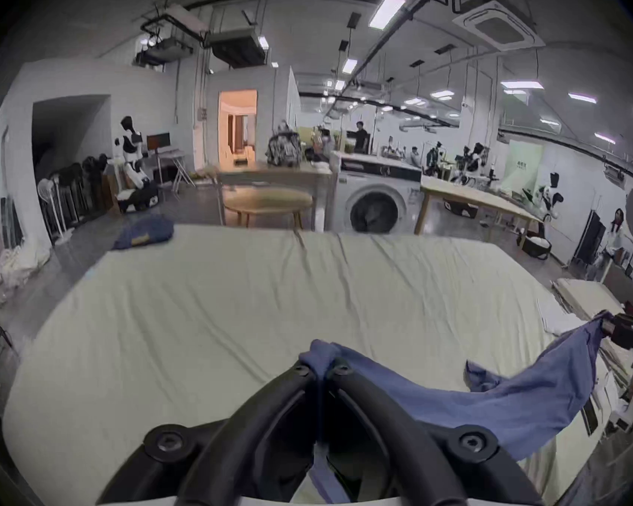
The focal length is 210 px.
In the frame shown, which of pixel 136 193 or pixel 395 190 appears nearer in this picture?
pixel 395 190

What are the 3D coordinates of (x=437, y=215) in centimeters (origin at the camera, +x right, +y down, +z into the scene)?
(231.4, -73.9, 362.4)

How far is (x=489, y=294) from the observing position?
585 millimetres

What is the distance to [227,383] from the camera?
31.2cm

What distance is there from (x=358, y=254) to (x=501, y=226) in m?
4.965

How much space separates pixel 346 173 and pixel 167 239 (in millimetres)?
1063

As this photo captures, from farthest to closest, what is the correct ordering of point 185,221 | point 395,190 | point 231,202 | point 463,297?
point 185,221, point 231,202, point 395,190, point 463,297

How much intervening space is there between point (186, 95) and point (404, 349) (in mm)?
6584

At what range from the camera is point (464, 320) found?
484 millimetres

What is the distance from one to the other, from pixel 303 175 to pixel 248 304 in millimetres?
1097

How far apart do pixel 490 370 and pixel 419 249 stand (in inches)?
22.46

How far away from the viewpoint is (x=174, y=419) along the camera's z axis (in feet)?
0.744

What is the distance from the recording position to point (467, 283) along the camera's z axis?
637 mm

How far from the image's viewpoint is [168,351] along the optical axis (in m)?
0.338

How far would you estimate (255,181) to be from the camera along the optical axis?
1379mm

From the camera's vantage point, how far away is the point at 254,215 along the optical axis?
4.775 feet

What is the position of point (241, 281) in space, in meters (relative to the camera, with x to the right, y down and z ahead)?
(-0.211, 0.080, 0.566)

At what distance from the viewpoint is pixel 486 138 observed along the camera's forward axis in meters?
4.461

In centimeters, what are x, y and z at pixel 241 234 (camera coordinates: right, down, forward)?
(-30.2, -7.6, 82.0)

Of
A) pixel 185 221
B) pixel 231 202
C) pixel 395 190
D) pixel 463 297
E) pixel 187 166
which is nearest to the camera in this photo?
pixel 463 297

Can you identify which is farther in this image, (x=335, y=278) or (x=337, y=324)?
(x=335, y=278)

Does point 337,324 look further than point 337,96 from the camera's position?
No

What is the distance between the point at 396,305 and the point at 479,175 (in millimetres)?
4397
